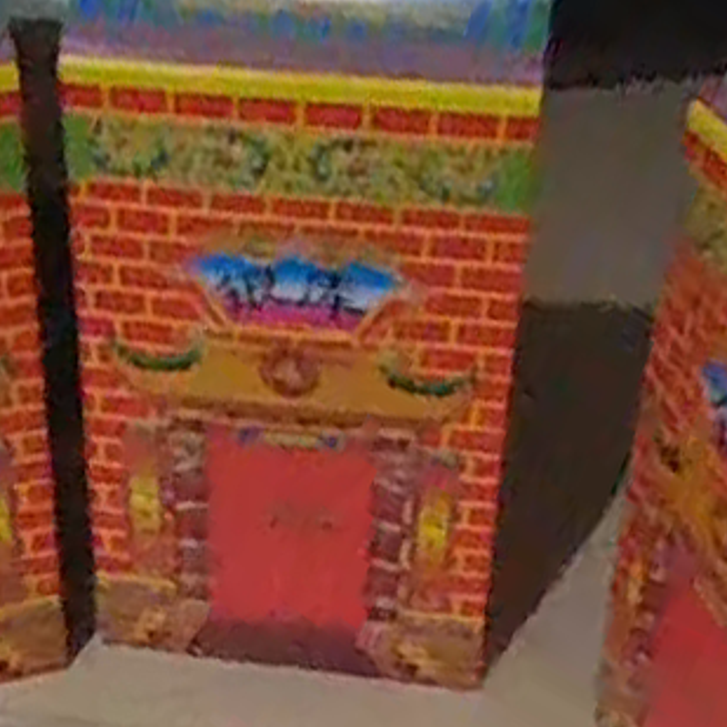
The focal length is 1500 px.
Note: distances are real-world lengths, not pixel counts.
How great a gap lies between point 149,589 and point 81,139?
1.250ft

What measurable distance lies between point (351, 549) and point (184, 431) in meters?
0.162

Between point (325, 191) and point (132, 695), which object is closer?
point (325, 191)

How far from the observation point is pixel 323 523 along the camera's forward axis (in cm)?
117.5

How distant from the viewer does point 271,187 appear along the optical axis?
103.4 centimetres

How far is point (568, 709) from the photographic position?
1.212 metres

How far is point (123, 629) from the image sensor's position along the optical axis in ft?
4.014

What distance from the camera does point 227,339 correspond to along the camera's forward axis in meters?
1.102

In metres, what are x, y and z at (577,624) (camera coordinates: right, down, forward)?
(0.171, 0.208, 1.193)

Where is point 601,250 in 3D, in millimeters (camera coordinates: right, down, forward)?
(177, -83, 1139)

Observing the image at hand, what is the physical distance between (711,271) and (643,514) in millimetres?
209

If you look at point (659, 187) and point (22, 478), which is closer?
point (659, 187)

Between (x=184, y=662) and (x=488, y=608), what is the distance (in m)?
0.253

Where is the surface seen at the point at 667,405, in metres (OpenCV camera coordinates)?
(0.206, 0.029, 1.031)

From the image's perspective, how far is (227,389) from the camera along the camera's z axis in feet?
3.689

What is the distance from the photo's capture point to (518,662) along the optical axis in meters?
1.210

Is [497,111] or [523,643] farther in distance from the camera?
[523,643]

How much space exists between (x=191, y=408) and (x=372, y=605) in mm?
220

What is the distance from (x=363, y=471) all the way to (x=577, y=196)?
25.8 cm

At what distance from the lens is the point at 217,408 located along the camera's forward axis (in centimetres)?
113.5

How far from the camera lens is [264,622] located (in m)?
1.218
